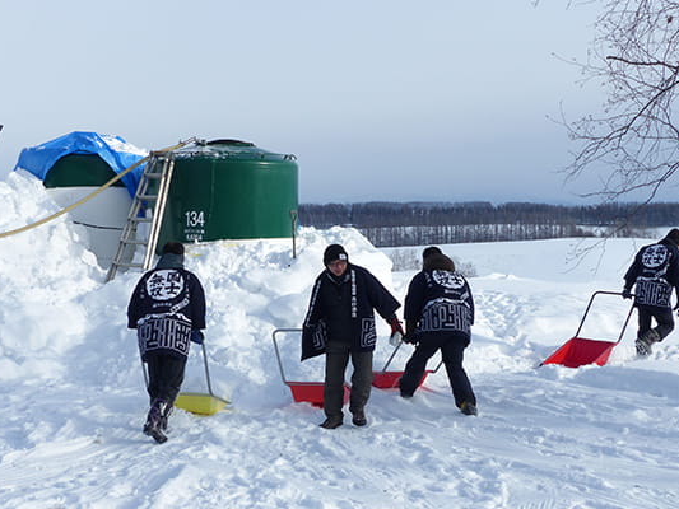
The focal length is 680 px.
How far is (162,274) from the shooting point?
18.7 feet

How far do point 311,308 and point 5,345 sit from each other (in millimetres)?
4478

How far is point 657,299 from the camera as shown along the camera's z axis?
8.69 meters

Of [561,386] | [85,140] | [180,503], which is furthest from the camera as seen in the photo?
[85,140]

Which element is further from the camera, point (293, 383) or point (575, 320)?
point (575, 320)

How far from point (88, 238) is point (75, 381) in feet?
13.7

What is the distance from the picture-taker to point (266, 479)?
443 centimetres

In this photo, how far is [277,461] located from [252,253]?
17.9ft

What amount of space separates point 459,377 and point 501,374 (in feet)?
7.42

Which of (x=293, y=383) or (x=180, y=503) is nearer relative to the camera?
(x=180, y=503)

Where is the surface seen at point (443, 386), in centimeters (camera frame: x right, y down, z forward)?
(108, 137, 707)

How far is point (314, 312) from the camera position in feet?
19.0

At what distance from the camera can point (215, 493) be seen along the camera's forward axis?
4.18 m

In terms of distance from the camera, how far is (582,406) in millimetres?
5918

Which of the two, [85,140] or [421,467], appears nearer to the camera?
[421,467]

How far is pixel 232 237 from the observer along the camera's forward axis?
1035 cm

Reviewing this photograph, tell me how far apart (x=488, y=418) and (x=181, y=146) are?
7.04 m

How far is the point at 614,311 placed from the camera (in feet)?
40.1

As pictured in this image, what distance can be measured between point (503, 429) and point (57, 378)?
4.90 metres

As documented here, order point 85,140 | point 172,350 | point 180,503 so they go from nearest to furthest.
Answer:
1. point 180,503
2. point 172,350
3. point 85,140

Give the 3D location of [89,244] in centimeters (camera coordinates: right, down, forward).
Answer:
(-413, -16, 1116)

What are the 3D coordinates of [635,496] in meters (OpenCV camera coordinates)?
(1.73, 1.42, 4.01)

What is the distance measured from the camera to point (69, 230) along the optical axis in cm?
1069
